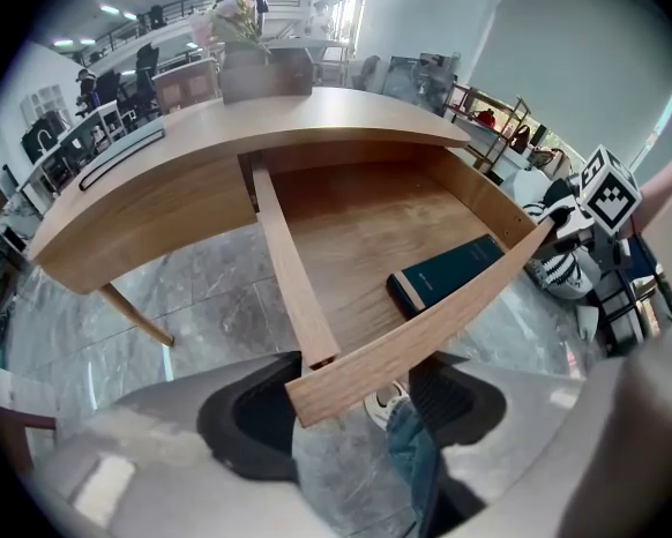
**If I'm looking through this camera, how far away is the surface at (475, 236)?
a: 0.22 m
b: 0.32 m**
a

**What is the depth value of the surface at (340, 425)?
a: 0.23 m
b: 0.35 m**
b

**what depth is the surface at (358, 313) at
a: 0.11 m
b: 0.08 m
c: 0.15 m**
c

